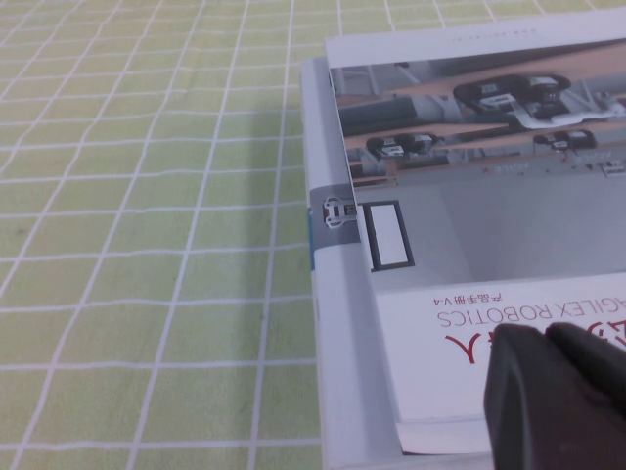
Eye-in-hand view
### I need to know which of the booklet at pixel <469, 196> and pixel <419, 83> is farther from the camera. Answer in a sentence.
Of the pair the booklet at pixel <469, 196> and pixel <419, 83>, the one farther out is pixel <419, 83>.

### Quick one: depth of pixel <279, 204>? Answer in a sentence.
The depth at pixel <279, 204> is 36.9 cm.

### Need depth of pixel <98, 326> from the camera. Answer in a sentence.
Pixel <98, 326> sits 30.5 cm from the camera.

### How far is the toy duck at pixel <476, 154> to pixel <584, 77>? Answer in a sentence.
I don't see a toy duck.

